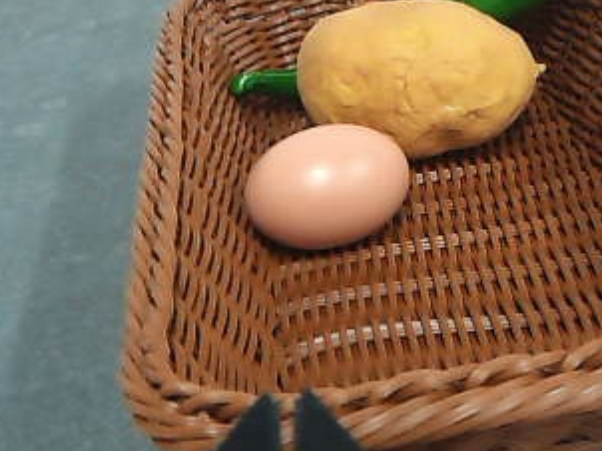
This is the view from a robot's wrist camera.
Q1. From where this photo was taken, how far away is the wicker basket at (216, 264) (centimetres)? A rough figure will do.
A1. Approx. 28 cm

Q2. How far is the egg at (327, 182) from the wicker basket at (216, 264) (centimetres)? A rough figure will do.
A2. Approx. 5 cm

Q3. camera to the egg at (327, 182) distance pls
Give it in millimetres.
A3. Approx. 307 mm

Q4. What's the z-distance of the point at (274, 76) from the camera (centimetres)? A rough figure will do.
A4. Approx. 41 cm

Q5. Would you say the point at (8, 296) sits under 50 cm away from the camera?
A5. Yes

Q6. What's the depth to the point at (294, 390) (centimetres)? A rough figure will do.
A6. Approx. 28 cm

